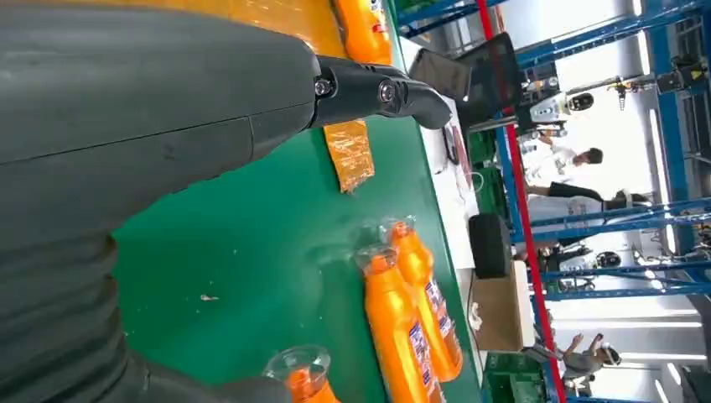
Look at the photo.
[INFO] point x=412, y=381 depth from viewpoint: 49 cm.
